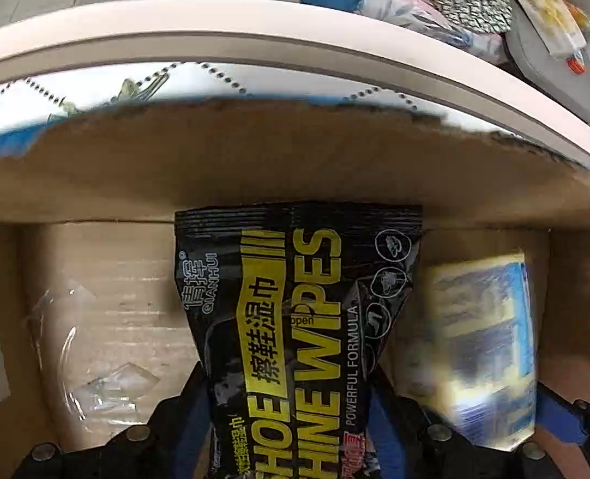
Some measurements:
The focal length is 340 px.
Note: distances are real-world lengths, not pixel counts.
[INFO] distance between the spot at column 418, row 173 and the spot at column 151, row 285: 11.9 cm
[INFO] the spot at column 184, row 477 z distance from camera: 6.7 cm
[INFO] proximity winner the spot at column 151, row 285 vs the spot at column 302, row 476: The spot at column 302, row 476
